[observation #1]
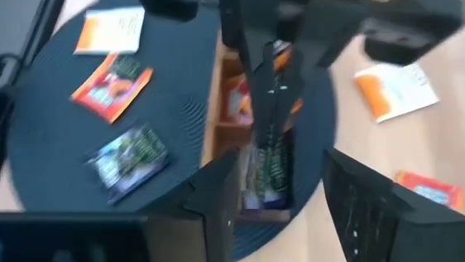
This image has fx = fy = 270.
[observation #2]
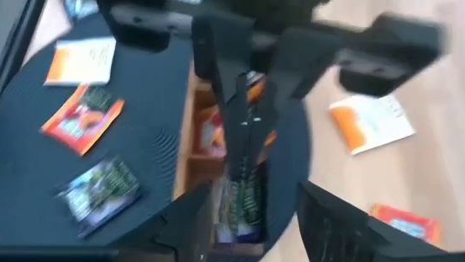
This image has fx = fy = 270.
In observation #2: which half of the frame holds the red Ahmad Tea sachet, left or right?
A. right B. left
B
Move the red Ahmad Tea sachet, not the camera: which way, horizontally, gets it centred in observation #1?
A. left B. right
B
